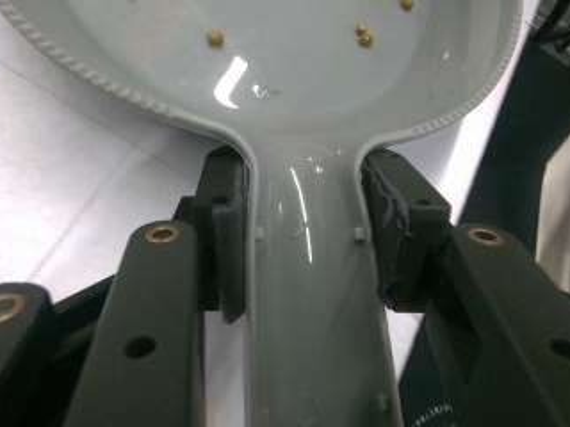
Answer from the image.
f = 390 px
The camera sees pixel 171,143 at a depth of 0.119 m.
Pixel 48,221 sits 0.104 m from the camera.
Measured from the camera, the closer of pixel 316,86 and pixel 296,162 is pixel 296,162.
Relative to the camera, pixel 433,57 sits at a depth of 0.136 m.
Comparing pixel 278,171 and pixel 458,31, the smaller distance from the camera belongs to pixel 278,171.
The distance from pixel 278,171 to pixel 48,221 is 0.065 m.
